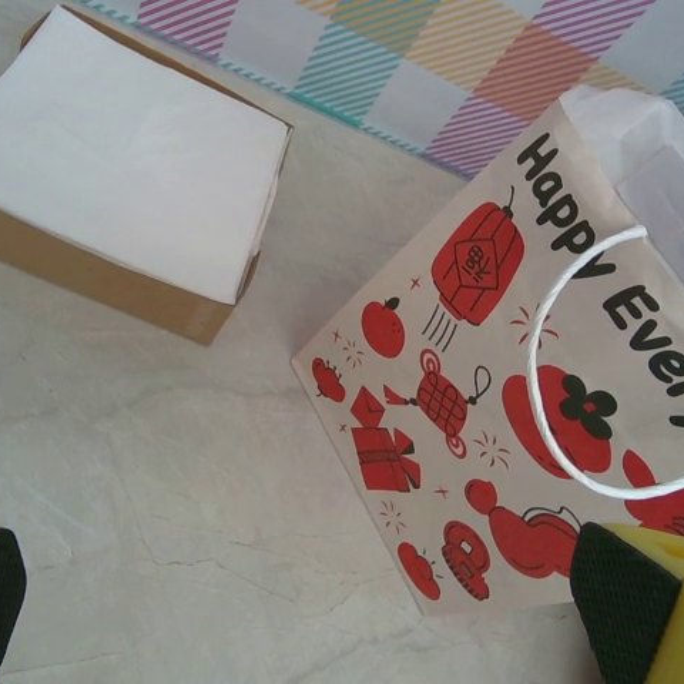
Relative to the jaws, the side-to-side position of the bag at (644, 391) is 0.141 metres right.
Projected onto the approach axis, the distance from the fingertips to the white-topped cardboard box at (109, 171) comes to 0.324 metres.
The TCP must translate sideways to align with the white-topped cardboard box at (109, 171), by 0.125 metres left.
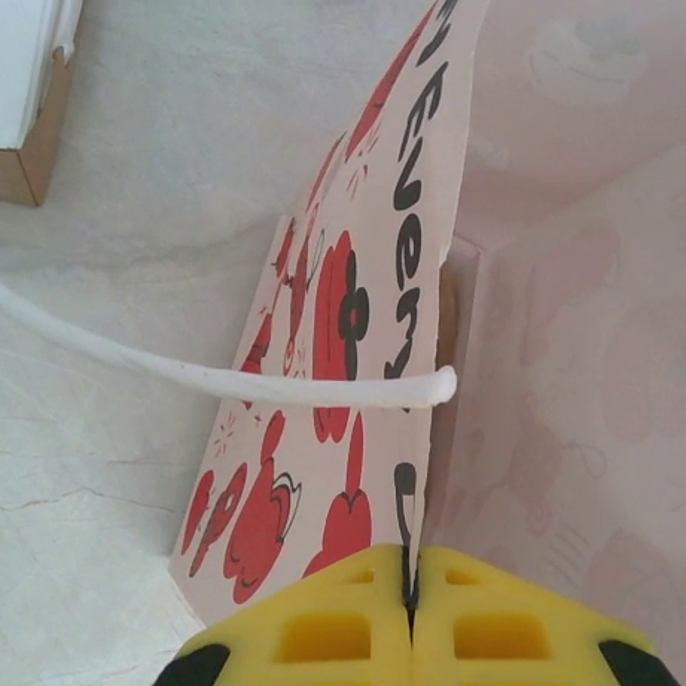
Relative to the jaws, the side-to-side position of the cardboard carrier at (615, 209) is 0.090 metres right.
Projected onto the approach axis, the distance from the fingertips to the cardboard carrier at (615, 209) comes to 0.187 metres.
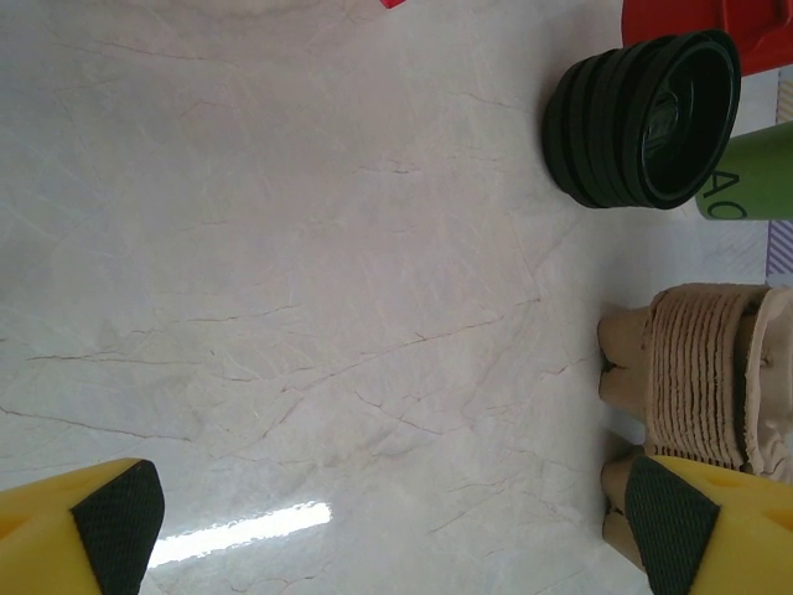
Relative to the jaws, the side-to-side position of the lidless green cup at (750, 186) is 0.286 metres right.
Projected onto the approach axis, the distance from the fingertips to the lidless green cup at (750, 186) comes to 0.313 metres.
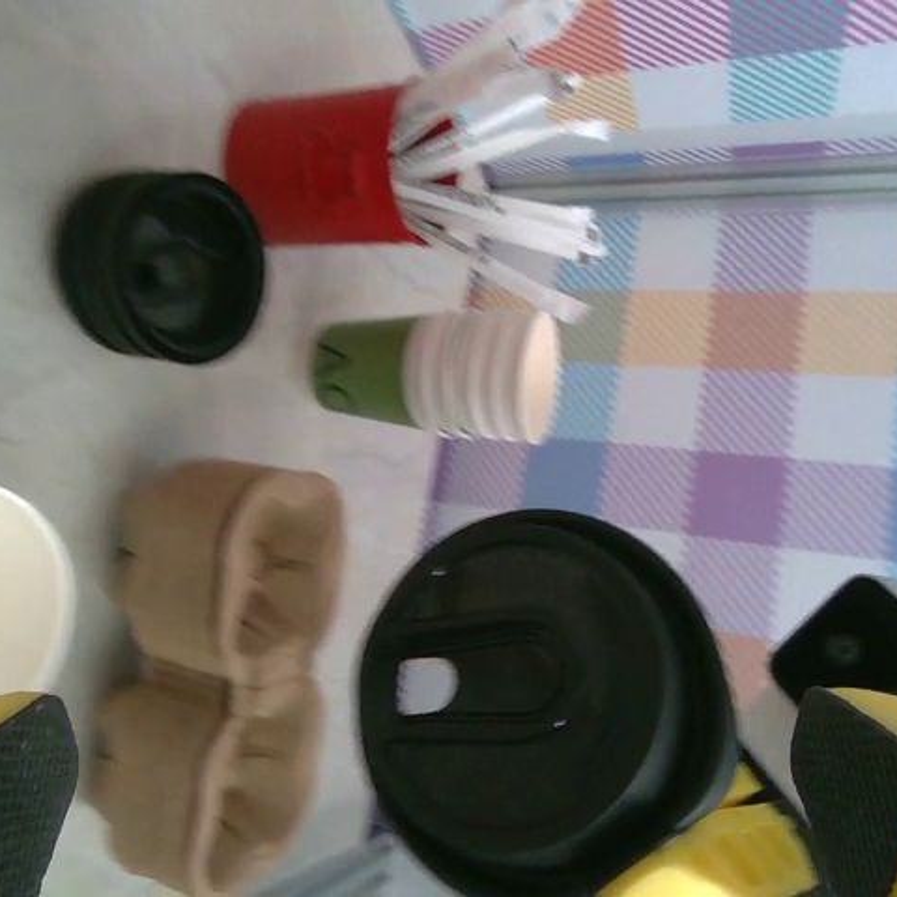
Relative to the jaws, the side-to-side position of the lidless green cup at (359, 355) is 0.045 metres left.
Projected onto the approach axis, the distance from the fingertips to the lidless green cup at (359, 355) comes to 0.410 metres.
